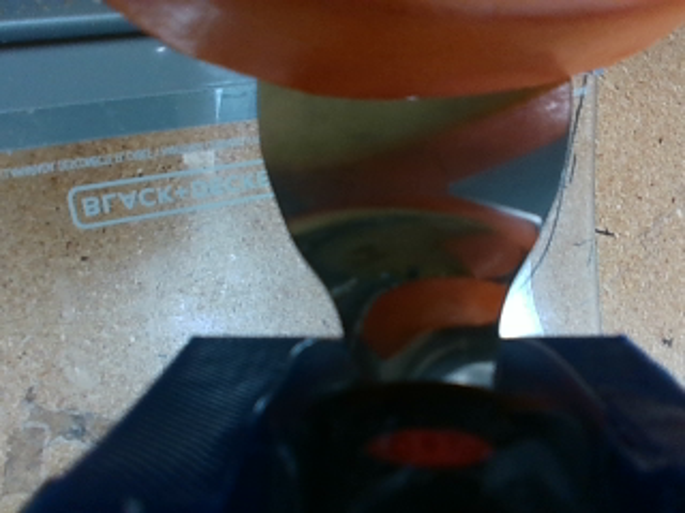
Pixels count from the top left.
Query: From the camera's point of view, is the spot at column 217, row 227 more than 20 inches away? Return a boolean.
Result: False
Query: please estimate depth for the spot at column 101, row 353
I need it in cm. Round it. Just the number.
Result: 23
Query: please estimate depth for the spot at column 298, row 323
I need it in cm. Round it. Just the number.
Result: 25
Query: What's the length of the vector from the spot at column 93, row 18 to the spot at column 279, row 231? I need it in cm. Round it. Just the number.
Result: 12
